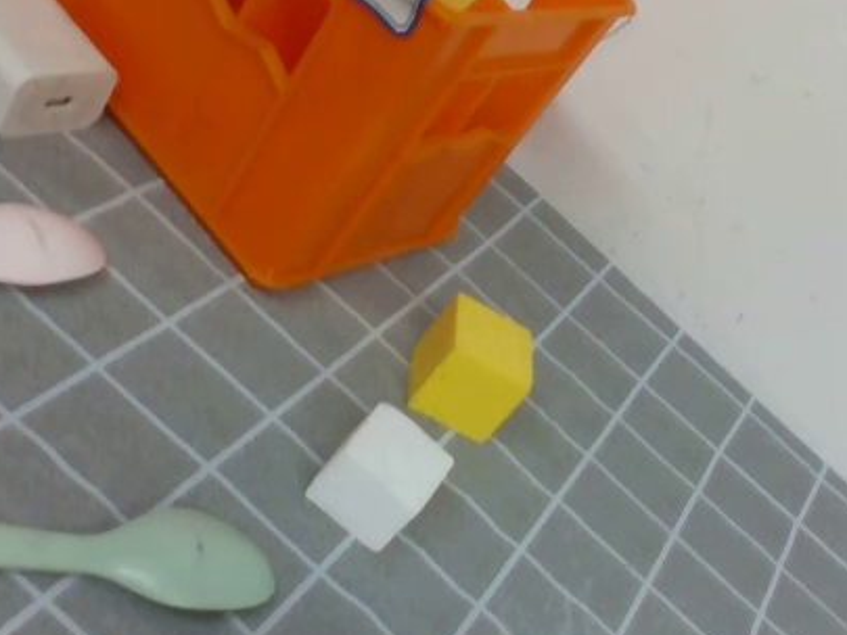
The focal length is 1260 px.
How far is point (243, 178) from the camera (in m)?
0.460
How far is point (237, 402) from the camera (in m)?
0.432
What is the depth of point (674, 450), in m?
0.572
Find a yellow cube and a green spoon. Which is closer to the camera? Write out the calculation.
Yellow cube: pixel (473, 358), depth ≈ 46.3 cm
Green spoon: pixel (185, 560), depth ≈ 35.9 cm
Depths: 35.9 < 46.3
Closer to the camera: green spoon
